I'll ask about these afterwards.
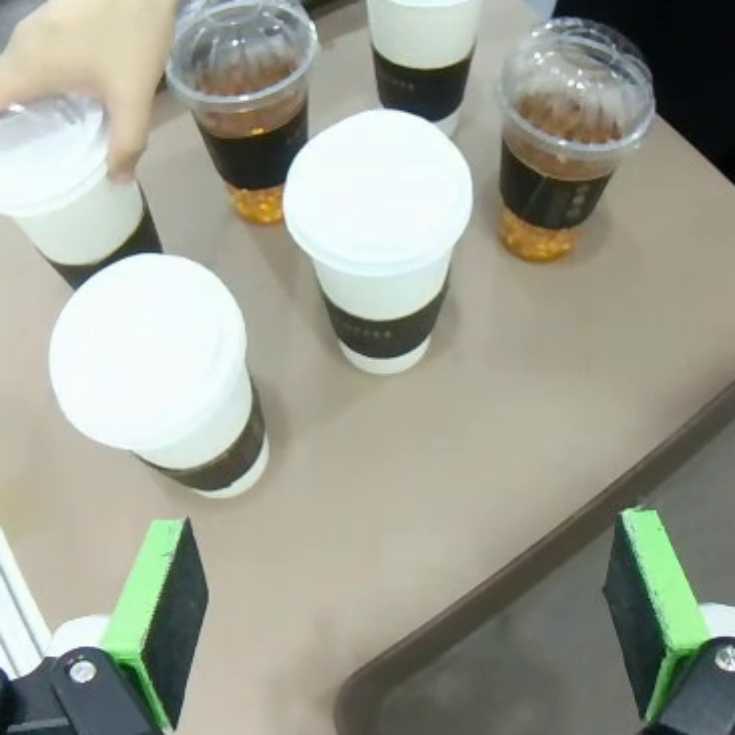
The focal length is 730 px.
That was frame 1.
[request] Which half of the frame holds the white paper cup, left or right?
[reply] left
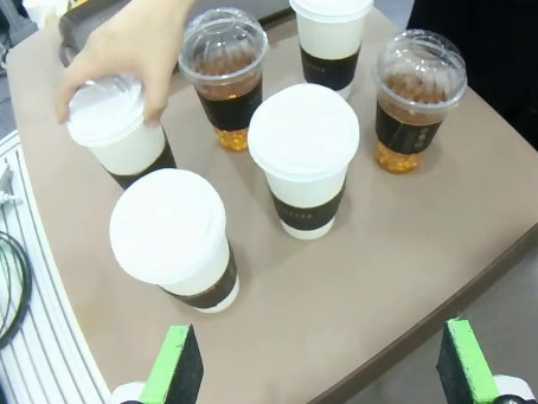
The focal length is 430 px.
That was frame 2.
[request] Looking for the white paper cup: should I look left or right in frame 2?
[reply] left
